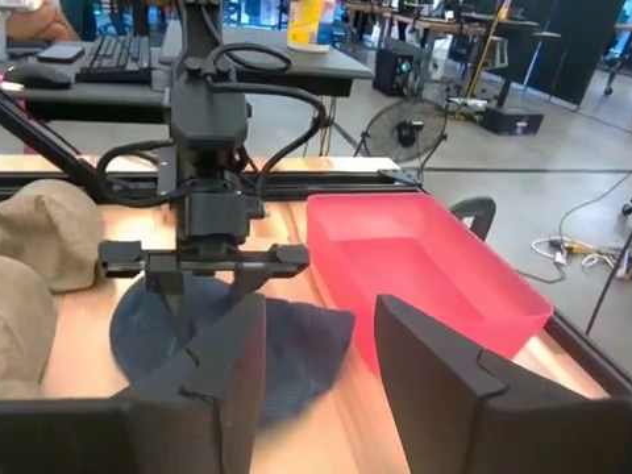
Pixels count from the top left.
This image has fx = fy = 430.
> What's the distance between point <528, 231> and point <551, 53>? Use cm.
339.3 centimeters or so.
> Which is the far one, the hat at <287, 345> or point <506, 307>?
Point <506, 307> is more distant.
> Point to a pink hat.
I can't find the pink hat in this picture.
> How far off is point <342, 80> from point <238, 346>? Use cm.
Looks like 96.9 centimeters.
